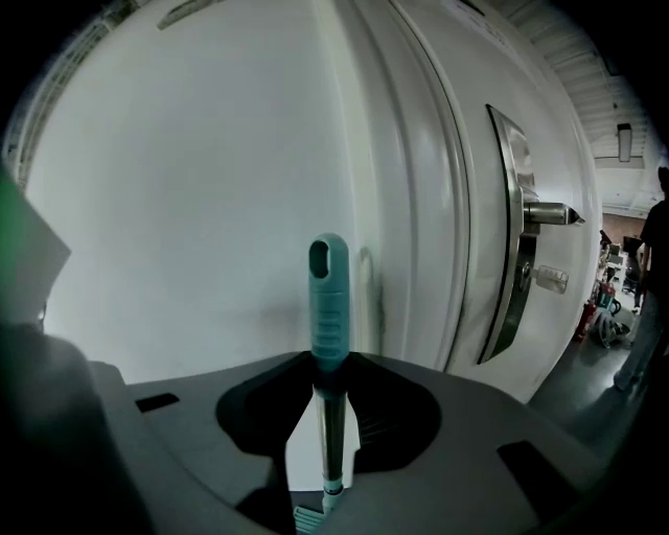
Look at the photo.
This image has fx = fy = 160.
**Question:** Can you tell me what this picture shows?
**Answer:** A wide-angle view from a gripper holding a teal-handled tool in front of a white surface and a white door with a metal handle, with a person standing off to the right in a cluttered room.

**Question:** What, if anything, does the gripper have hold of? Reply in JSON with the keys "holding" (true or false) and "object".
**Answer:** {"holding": true, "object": "tool with a teal handle and a metal shaft"}

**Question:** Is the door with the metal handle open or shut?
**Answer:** It looks shut.

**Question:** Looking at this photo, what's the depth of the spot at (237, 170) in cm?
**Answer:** 9

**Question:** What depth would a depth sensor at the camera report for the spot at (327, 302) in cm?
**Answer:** 9

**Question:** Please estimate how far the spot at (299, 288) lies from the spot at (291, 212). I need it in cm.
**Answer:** 5

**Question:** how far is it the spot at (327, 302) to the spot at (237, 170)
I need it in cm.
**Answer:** 11

